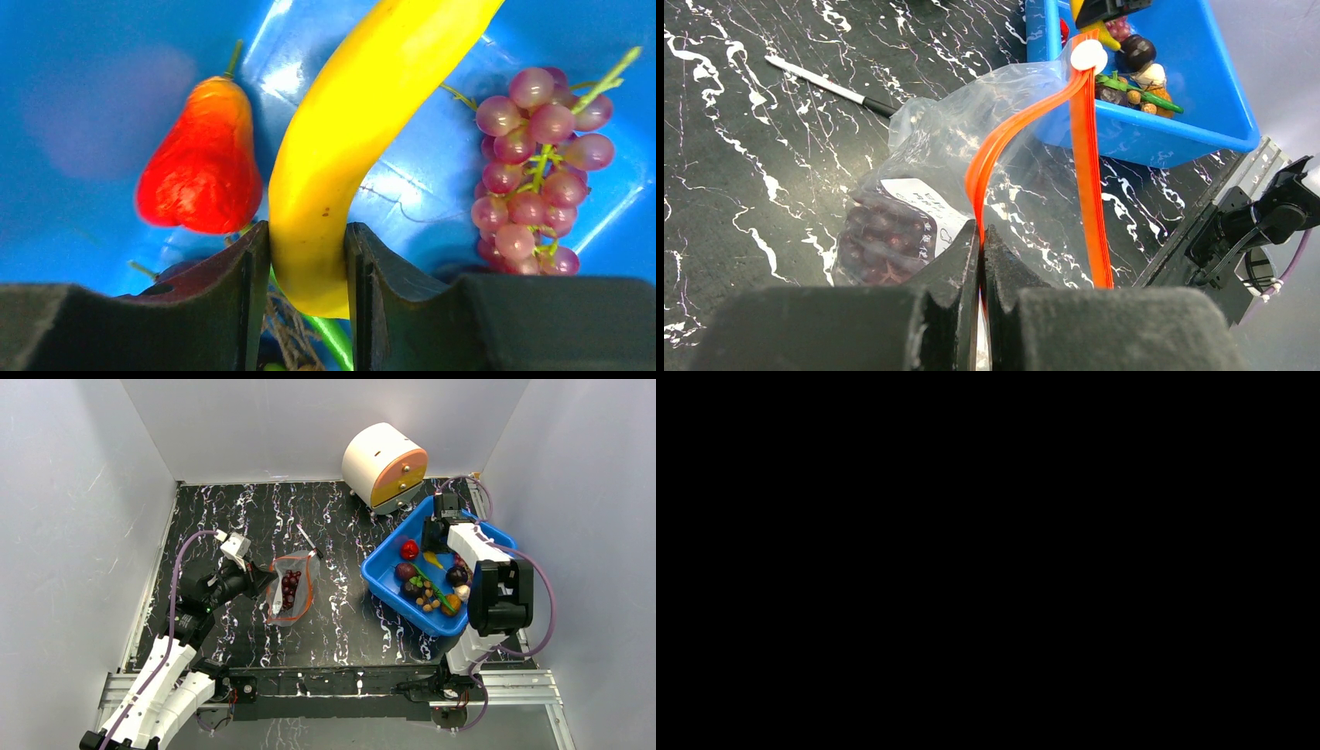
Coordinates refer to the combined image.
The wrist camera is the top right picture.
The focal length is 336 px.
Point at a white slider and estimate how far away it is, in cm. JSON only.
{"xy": [1088, 56], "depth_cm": 15.5}
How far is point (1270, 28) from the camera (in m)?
0.57
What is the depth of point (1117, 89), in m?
0.47
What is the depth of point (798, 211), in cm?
33.5
